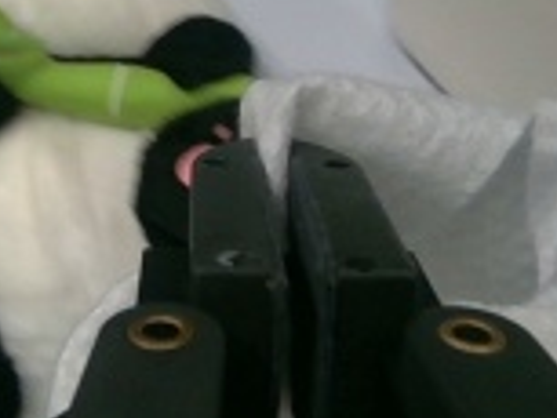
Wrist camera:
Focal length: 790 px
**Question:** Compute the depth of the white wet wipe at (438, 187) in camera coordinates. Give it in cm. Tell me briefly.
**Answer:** Approximately 13.1 centimeters.

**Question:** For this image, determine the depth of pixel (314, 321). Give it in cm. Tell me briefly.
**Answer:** 8.3 centimeters.

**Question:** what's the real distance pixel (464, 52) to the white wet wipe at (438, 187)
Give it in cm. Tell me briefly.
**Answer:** Close to 21.0 centimeters.

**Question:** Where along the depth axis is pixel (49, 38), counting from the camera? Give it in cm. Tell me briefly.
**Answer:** 26.6 centimeters from the camera.

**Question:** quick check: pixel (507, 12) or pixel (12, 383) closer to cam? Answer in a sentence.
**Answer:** Pixel (12, 383) is the nearer one.

